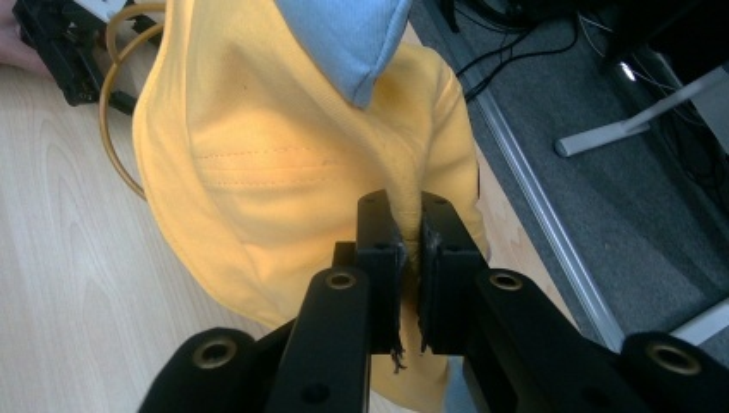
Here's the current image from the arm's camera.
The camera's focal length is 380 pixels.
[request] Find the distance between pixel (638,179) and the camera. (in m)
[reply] It's roughly 1.465m from the lens.
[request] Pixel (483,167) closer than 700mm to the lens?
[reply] Yes.
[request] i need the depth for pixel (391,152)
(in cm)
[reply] 9.5cm from the camera.
